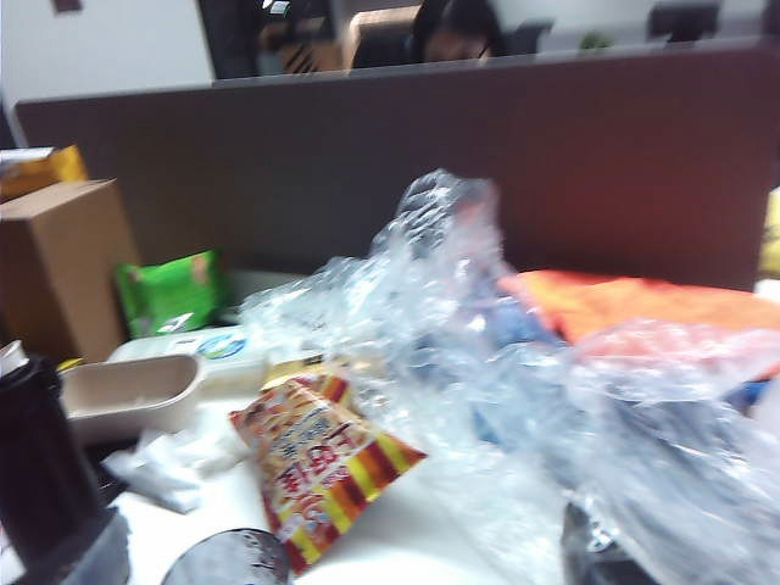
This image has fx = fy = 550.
The snack bag at [326, 462]: how far in front of the fingers, along the direction the hand points? I need it in mm.
262
What left-right shift would put the TCP in line with the snack bag at [326, 462]? I need it in mm. Positive means right.
-57
